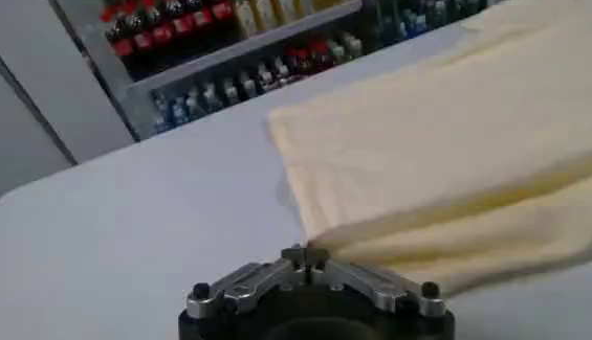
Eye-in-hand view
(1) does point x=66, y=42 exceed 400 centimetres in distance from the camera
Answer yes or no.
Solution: no
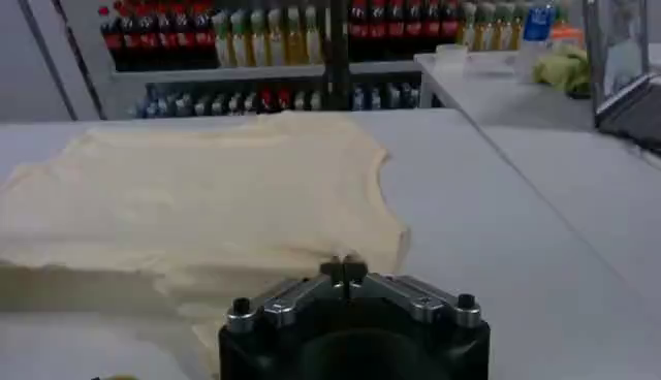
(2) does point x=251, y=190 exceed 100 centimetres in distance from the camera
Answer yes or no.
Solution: no
